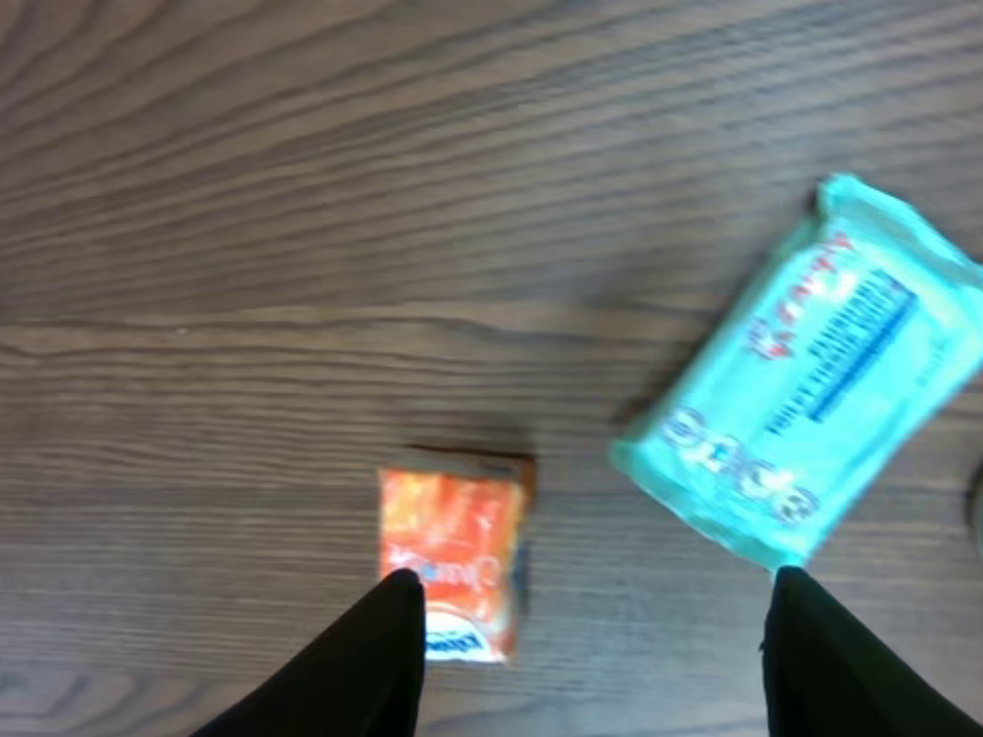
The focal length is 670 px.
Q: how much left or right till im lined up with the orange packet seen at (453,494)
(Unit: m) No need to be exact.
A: Left: 0.05 metres
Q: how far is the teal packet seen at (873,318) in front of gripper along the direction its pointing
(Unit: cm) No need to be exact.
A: 12 centimetres
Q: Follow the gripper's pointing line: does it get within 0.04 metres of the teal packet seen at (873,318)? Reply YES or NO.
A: NO
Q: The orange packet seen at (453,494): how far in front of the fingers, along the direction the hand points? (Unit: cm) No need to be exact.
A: 12 centimetres
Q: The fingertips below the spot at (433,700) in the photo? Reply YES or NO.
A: NO
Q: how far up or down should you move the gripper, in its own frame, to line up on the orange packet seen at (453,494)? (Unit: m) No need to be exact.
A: Down: 0.07 metres
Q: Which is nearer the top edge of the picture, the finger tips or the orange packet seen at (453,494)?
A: The orange packet seen at (453,494)
